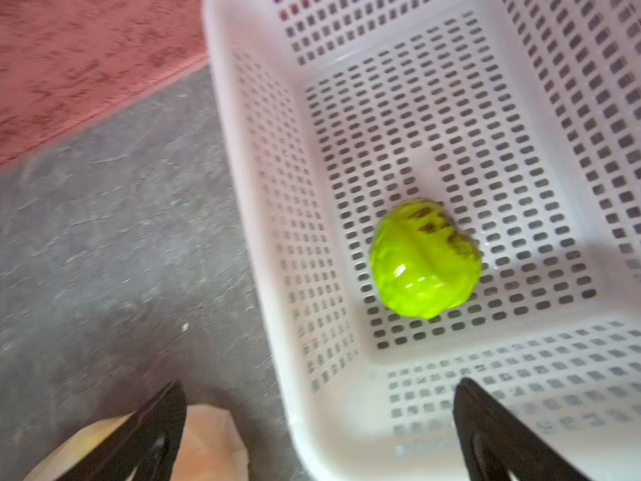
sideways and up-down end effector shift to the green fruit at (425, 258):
Right 0.069 m; up 0.001 m.
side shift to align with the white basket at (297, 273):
Left 0.011 m.
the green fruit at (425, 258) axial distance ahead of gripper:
0.084 m.
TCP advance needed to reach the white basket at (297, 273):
0.100 m.
